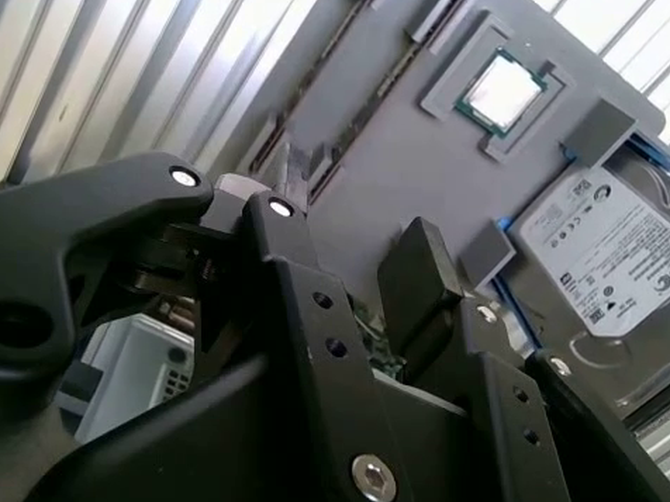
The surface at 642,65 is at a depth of 30.7 centimetres.
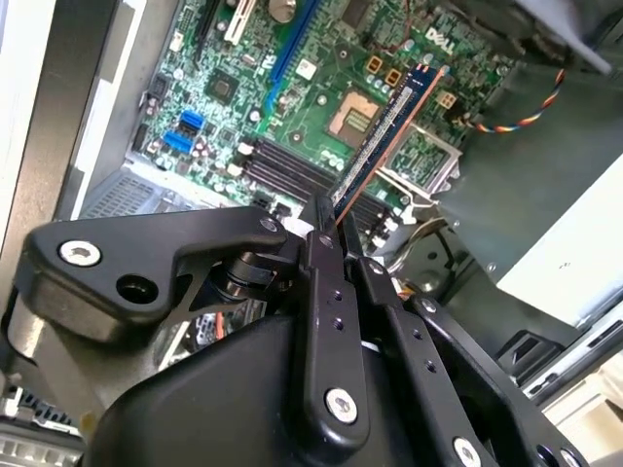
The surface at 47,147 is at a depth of 16.9 centimetres.
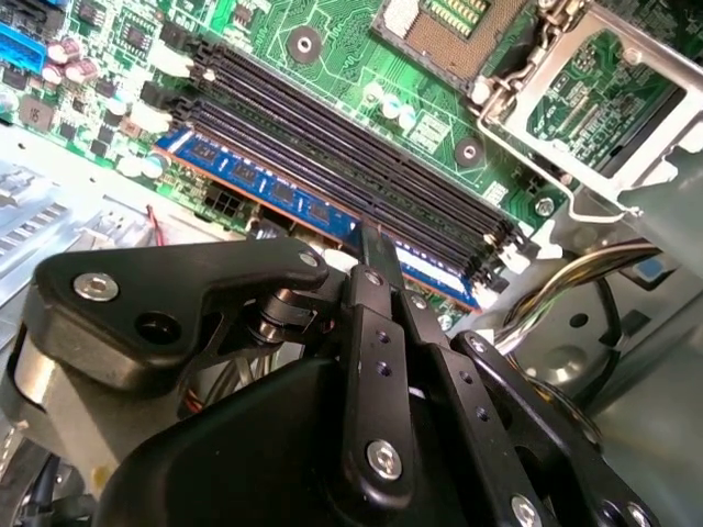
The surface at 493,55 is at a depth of 15.6 centimetres.
